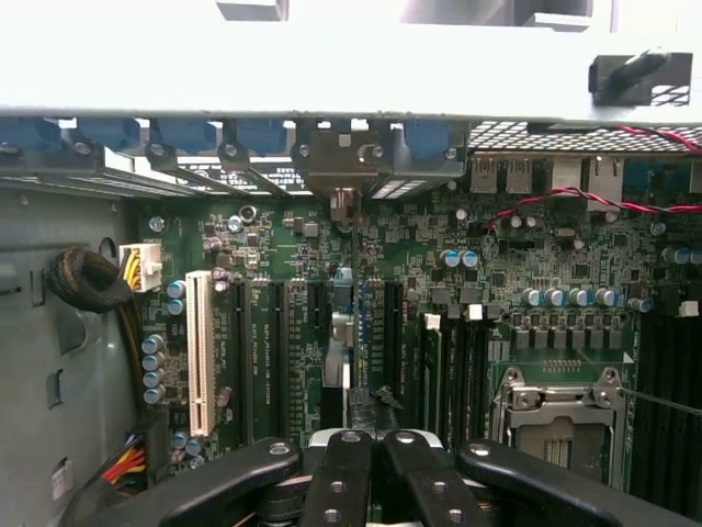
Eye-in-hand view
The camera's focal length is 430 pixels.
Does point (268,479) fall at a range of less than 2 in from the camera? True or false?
false

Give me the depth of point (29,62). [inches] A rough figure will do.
3 in

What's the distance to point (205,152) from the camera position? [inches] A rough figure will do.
5 in

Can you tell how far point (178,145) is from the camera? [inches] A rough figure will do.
4 in

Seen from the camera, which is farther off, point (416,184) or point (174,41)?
point (416,184)

